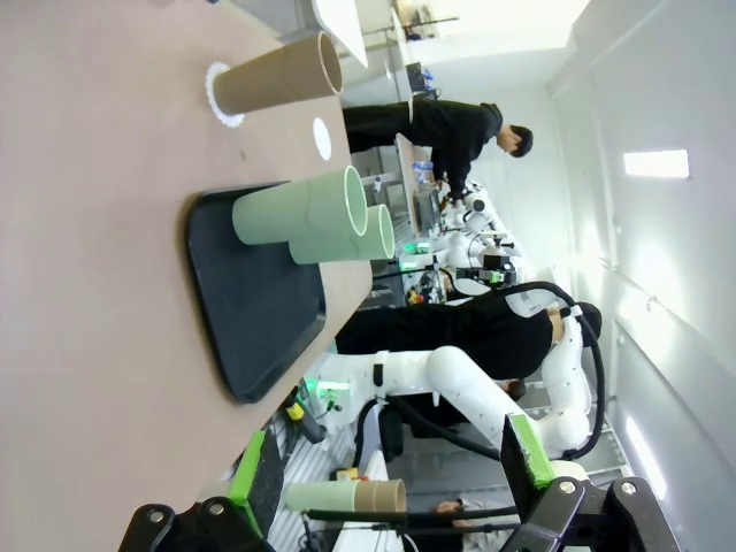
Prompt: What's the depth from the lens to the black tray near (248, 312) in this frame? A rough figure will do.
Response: 53 centimetres

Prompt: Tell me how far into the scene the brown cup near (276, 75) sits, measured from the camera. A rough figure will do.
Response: 46 centimetres

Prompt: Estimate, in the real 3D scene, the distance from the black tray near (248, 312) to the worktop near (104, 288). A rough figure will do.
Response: 24 centimetres

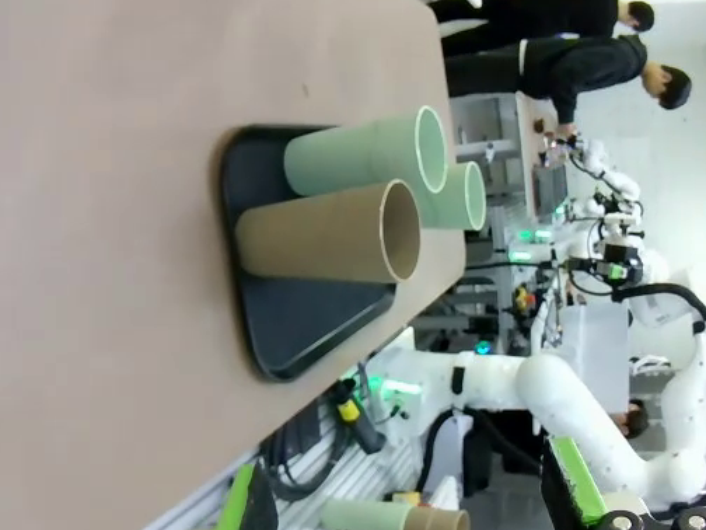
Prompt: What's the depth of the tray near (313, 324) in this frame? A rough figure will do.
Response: 59 centimetres

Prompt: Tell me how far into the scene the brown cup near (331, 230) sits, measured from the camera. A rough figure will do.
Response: 41 centimetres

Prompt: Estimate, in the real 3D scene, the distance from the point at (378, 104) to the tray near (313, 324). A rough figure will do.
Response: 37 centimetres

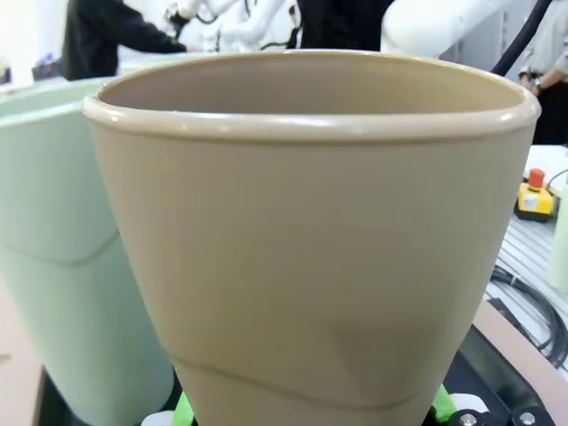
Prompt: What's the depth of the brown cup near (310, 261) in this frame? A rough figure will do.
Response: 5 centimetres

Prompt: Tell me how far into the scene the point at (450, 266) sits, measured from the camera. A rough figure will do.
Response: 6 centimetres

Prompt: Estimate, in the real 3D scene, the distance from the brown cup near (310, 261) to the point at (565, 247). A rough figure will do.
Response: 60 centimetres

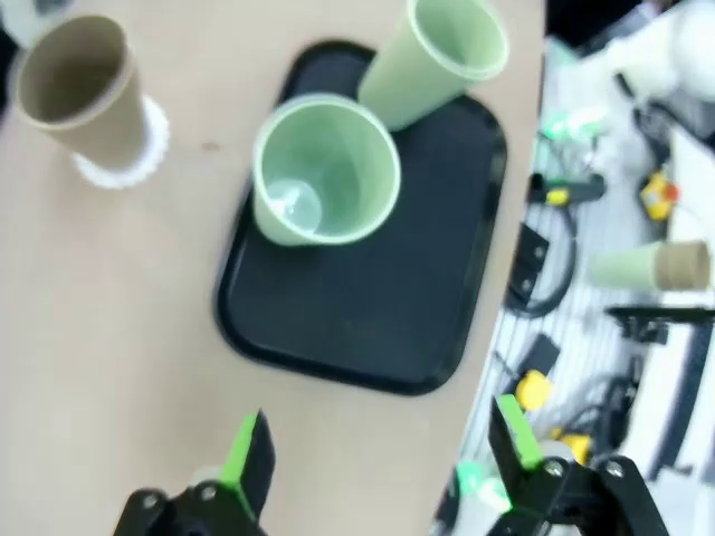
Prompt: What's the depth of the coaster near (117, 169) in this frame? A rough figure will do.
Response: 32 centimetres

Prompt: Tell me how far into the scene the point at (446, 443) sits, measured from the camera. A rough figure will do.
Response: 43 centimetres

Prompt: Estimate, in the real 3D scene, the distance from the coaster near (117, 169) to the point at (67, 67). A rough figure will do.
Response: 12 centimetres

